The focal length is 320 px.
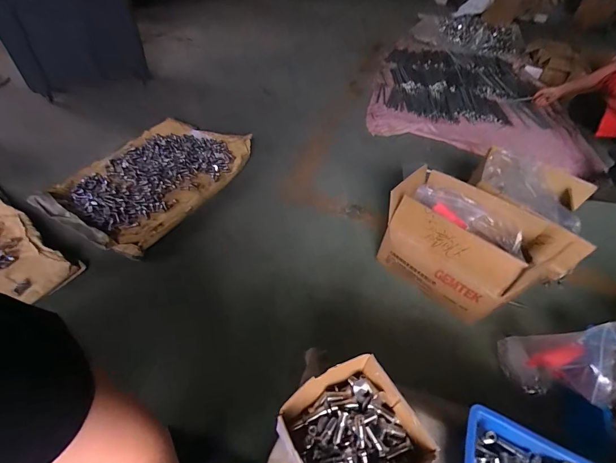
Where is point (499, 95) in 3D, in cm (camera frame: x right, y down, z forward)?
(135.0, -95.5, 223.1)

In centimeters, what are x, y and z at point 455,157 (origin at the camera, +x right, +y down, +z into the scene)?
(69.6, -35.1, 149.4)

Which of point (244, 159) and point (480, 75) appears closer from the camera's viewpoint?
point (244, 159)

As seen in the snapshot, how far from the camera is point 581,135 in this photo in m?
1.927

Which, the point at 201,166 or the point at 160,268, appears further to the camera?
the point at 201,166

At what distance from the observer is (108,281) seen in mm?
967

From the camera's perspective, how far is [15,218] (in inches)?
40.48

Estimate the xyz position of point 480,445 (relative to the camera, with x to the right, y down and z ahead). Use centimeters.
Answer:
(21.8, 27.1, 40.1)

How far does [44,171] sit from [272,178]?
1.083 metres

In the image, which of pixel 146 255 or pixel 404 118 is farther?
pixel 404 118

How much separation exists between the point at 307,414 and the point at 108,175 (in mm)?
1261

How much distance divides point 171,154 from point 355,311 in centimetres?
102.4

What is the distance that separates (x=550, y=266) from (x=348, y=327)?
0.582 metres

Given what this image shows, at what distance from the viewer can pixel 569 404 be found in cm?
73.4

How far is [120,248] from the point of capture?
37.96 inches

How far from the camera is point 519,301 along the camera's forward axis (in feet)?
3.194

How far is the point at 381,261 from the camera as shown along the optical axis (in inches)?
39.99

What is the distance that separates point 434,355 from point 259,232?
690mm

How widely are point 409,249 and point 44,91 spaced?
1.961m

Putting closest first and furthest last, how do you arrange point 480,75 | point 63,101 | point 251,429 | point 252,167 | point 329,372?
point 329,372, point 251,429, point 252,167, point 63,101, point 480,75

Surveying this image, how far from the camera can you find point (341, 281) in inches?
41.58

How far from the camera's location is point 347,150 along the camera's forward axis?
1.705 meters

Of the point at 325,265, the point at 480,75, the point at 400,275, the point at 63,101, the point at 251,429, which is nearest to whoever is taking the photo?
the point at 251,429
